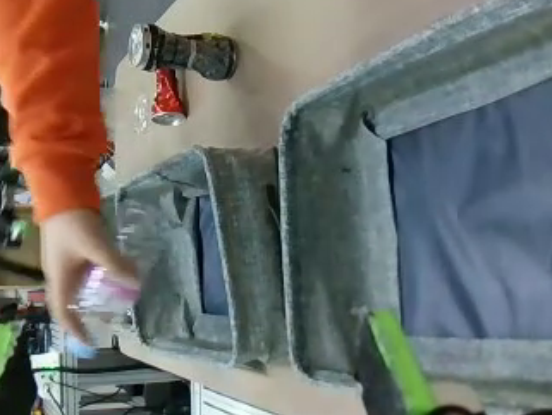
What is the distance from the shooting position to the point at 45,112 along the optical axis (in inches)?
21.70

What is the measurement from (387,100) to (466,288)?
0.158 metres

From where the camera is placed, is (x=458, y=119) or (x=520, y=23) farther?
(x=458, y=119)

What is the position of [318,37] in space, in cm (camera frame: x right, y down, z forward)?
(4.6, -16.9, 60.2)

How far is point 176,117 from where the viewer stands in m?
0.916

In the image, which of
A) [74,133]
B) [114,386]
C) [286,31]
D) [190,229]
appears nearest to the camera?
[74,133]

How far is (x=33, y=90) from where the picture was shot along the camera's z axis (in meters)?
0.550

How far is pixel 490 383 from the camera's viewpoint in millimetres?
397

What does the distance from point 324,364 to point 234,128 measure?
376 millimetres

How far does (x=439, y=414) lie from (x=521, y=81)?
1.030 ft

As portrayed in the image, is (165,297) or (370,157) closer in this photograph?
(370,157)

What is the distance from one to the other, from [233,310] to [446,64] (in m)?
0.294

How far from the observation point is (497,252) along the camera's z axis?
40.4cm

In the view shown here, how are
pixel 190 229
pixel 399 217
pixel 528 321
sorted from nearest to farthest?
1. pixel 528 321
2. pixel 399 217
3. pixel 190 229

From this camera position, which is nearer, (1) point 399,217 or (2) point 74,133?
(1) point 399,217

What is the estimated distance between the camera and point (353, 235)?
519 millimetres

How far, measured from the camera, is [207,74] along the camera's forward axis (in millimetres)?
773

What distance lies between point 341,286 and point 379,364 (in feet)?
1.203

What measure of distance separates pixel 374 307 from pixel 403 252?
53 mm

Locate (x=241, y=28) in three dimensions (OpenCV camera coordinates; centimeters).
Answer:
(-4.0, -22.4, 75.2)

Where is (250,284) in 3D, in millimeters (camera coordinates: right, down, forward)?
(-23, 72, 573)

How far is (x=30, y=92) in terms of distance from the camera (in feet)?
1.802

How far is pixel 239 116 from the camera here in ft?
2.480
